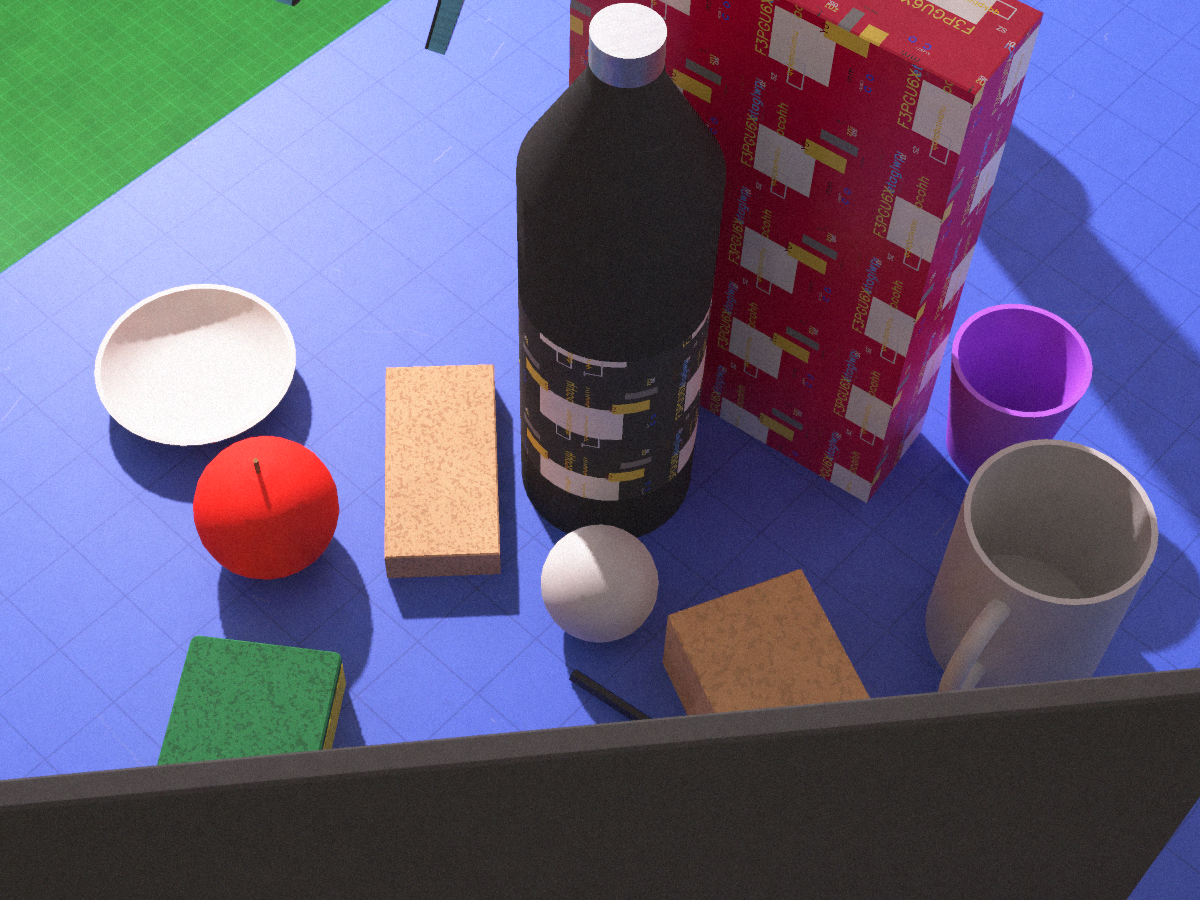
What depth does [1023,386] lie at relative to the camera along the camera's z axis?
3.289ft

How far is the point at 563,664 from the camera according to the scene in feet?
3.07

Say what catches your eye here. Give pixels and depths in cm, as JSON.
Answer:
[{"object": "box", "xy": [441, 472], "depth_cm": 97.0}, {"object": "ball", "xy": [599, 583], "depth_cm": 90.0}]

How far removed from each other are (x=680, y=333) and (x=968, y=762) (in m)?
0.39

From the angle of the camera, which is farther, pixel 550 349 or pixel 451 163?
pixel 451 163

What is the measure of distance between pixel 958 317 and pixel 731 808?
2.017ft

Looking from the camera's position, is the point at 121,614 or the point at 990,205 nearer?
the point at 121,614

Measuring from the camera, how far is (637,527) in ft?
3.17

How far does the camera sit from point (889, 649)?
37.17 inches

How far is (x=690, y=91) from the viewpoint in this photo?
0.84 metres

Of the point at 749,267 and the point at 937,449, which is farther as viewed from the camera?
the point at 937,449

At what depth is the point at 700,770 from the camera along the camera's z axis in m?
0.47

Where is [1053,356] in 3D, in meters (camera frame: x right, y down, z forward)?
(0.230, -0.047, 0.976)

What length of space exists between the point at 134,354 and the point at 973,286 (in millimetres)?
459

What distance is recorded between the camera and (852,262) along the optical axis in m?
0.86

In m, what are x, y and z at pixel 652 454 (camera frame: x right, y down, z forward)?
(0.025, 0.002, 0.915)

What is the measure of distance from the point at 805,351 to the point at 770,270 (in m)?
0.05

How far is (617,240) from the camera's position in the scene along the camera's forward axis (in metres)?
0.78
